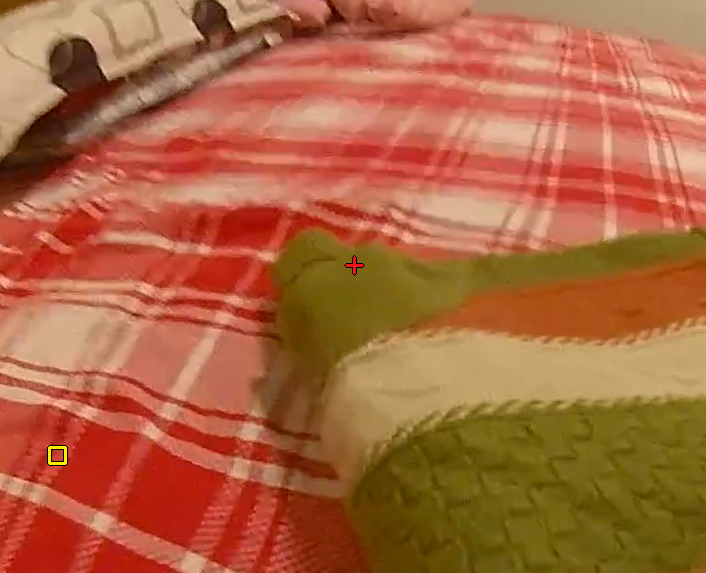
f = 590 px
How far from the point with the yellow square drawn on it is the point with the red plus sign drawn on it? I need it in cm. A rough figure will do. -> Approximately 13 cm
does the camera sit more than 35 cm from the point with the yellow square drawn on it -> No
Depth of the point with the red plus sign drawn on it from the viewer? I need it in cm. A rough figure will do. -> Approximately 20 cm
